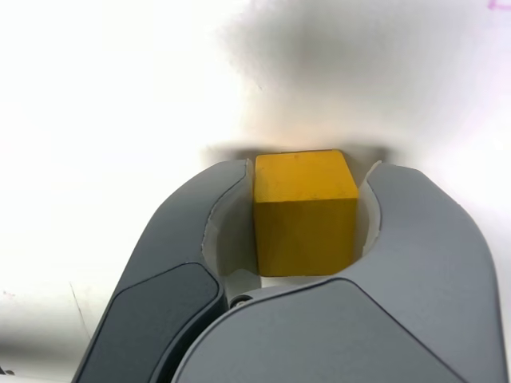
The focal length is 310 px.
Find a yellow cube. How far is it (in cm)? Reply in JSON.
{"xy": [306, 209], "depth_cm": 11.3}
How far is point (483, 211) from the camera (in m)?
0.164
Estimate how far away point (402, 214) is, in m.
0.080
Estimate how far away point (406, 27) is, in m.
0.120
